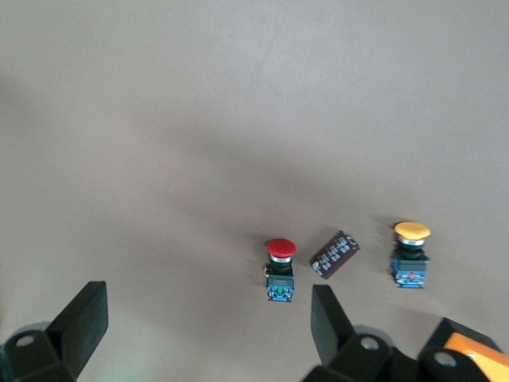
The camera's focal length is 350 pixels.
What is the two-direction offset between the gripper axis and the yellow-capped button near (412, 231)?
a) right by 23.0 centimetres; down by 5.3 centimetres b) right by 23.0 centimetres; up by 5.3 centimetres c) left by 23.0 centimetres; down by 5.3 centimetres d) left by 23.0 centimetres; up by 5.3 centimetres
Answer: a
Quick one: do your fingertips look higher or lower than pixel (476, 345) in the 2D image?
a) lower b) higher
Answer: b
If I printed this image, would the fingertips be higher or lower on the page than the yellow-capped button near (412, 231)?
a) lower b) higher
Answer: a
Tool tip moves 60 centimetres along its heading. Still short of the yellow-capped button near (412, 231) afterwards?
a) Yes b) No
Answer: b
